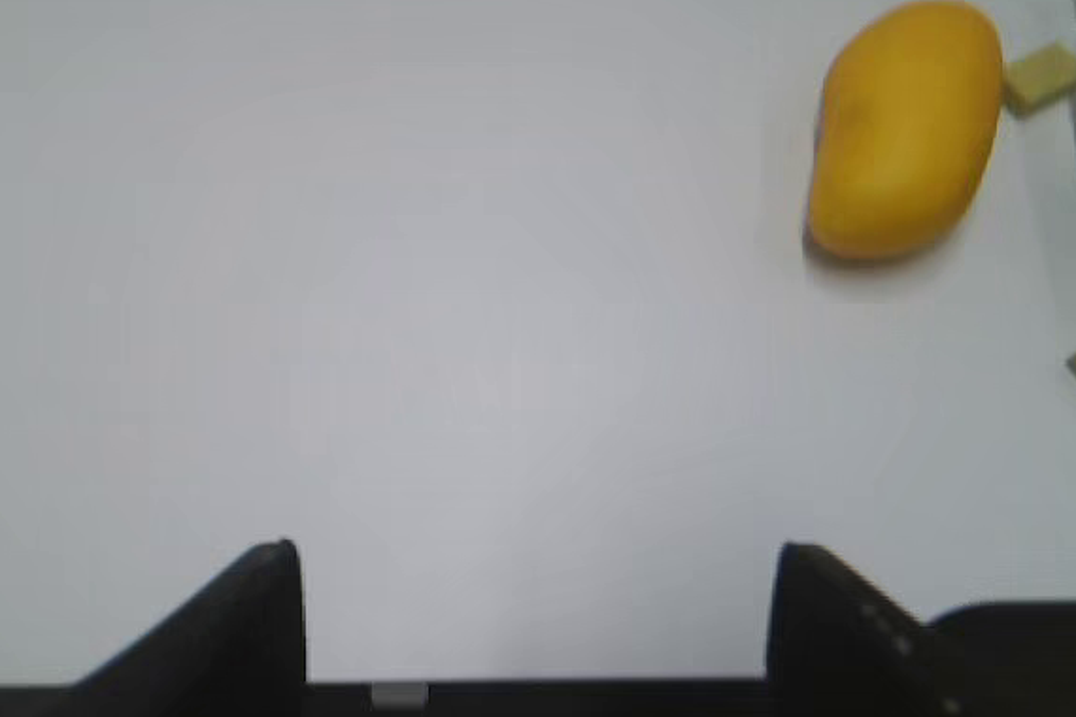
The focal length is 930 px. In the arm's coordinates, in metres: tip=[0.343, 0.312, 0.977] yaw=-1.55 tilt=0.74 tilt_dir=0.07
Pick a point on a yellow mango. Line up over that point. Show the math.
Yellow mango: at (903, 125)
Where the gripper would land: (546, 682)
Gap right in the picture ~ 0.130 m
Gap up in the picture ~ 0.187 m
Picture right, in the arm's axes = (cos(yaw), sin(yaw)) = (cos(-1.55), sin(-1.55)) = (0.021, -1.000)
Picture up, in the arm's axes = (-sin(yaw), cos(yaw)) = (1.000, 0.021)
Move = gap right * picture right + gap up * picture up = 0.130 * (0.021, -1.000) + 0.187 * (1.000, 0.021) = (0.190, -0.126) m
Goal = tip + move = (0.343, 0.312) + (0.190, -0.126) = (0.533, 0.186) m
Distance to move = sqrt(0.190**2 + (-0.126)**2) = 0.228 m
Lined up to begin with (within 0.02 m)? 0.228 >= 0.02, so no
